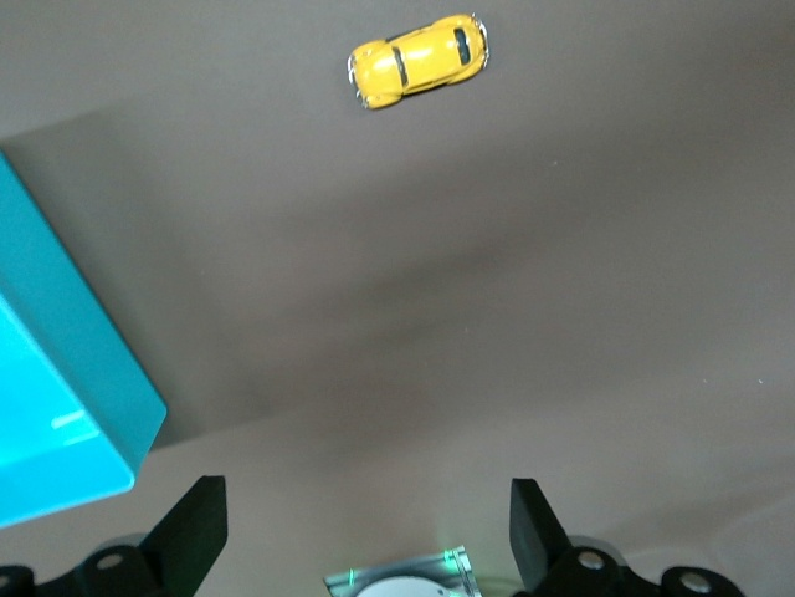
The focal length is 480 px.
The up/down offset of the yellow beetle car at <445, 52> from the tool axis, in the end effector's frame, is 0.237 m up.
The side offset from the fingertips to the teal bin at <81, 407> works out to 0.260 m to the left.
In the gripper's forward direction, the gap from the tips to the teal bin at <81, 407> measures 0.234 m.
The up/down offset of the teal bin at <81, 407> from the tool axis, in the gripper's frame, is 0.045 m down.
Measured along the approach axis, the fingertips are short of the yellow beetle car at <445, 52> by 0.228 m.
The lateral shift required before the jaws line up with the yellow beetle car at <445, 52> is 0.044 m to the right.
